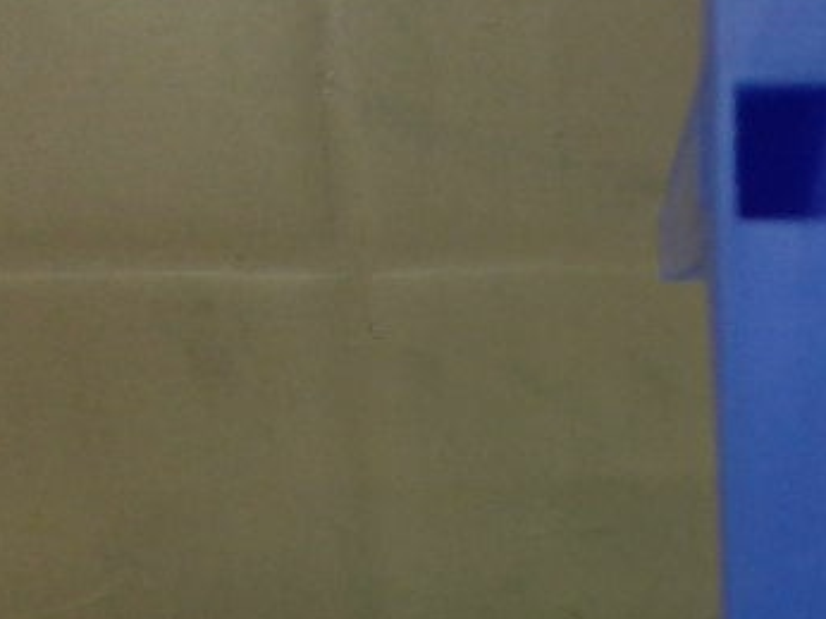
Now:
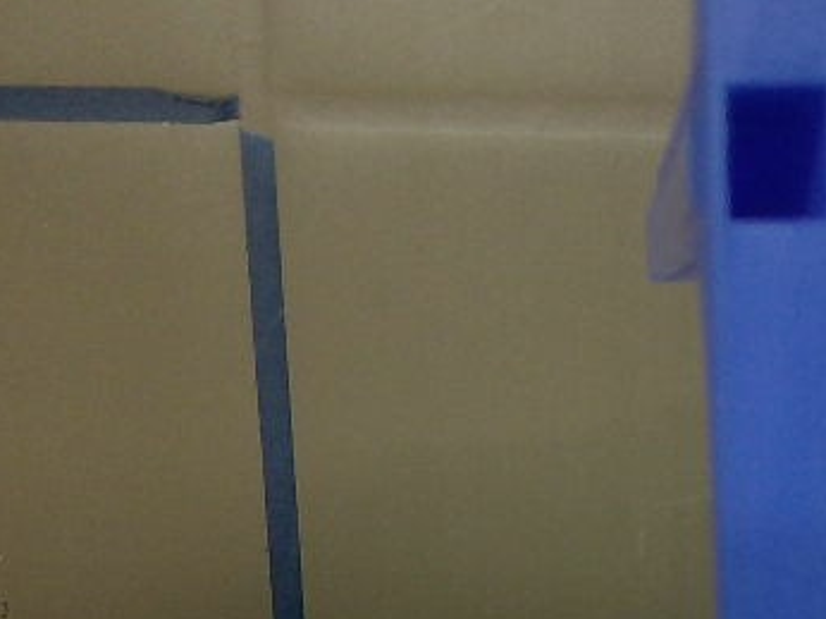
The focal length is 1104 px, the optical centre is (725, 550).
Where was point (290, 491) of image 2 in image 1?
out of view
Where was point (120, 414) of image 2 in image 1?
out of view
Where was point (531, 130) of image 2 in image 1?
out of view
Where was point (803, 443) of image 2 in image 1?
moved
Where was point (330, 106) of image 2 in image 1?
out of view
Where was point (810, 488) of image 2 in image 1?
moved
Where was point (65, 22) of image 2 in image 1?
out of view
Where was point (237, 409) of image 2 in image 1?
out of view
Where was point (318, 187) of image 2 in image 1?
out of view
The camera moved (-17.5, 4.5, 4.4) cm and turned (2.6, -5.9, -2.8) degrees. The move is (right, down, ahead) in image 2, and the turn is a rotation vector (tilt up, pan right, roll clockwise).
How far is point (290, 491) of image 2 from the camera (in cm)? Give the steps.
In image 1: out of view, so can't triangulate
Depth by eye ≈ 35.7 cm
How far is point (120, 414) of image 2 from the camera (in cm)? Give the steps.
In image 1: out of view, so can't triangulate
Depth by eye ≈ 35.3 cm
